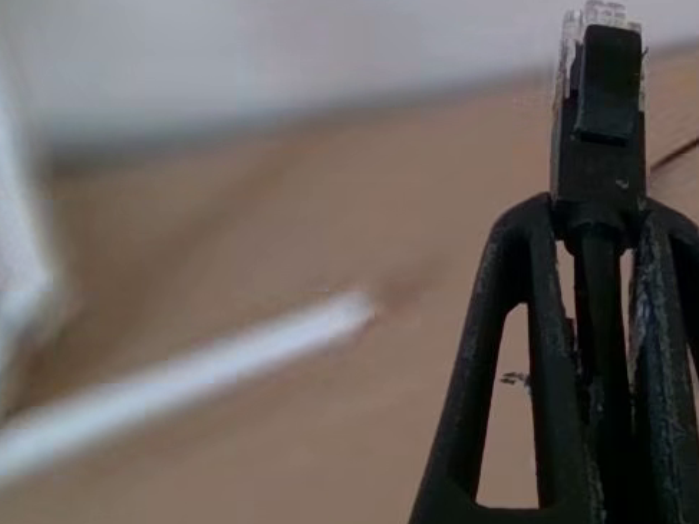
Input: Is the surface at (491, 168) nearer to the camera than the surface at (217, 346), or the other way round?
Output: surface at (217, 346)
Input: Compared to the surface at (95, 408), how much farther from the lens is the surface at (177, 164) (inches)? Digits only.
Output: 2.9
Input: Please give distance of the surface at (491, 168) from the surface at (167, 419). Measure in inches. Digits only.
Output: 8.2
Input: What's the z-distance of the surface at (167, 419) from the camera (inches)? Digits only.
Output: 15.0
